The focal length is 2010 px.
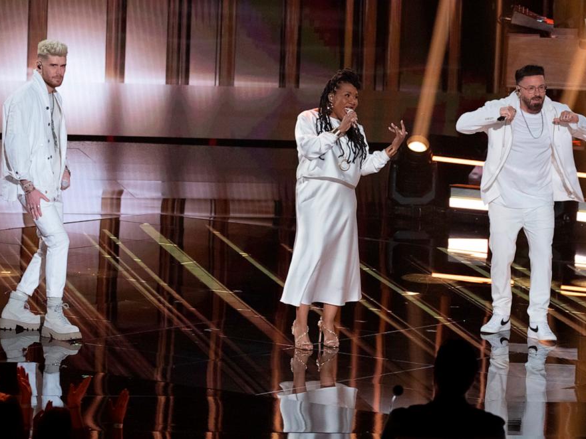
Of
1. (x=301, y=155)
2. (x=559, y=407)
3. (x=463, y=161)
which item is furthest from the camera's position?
(x=463, y=161)

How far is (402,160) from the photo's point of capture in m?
23.4

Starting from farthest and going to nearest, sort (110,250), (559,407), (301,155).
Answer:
(110,250)
(301,155)
(559,407)

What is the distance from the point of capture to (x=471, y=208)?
73.0 ft

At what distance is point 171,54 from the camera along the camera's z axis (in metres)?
39.7

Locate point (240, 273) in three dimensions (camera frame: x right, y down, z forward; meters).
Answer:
(-0.41, 0.43, 15.89)

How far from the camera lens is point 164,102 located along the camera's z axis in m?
39.5

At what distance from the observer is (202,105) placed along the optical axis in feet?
130

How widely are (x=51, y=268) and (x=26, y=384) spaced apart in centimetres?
494

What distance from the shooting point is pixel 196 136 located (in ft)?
130

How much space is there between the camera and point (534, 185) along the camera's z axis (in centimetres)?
1284

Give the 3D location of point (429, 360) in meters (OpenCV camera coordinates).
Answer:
(0.78, 0.82, 11.57)

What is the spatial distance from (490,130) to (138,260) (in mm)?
4430

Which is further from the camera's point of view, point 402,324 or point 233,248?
point 233,248

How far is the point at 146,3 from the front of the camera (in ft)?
128

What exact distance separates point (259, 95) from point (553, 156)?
27.3 m

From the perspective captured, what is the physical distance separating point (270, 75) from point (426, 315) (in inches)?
1058

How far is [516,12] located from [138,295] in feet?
38.2

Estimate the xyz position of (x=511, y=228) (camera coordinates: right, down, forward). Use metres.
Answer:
(1.41, 0.06, 12.96)

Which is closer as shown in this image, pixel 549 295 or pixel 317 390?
pixel 317 390

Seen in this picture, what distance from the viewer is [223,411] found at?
9.03 metres

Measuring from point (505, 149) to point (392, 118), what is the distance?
91.2 ft

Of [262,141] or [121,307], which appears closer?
[121,307]
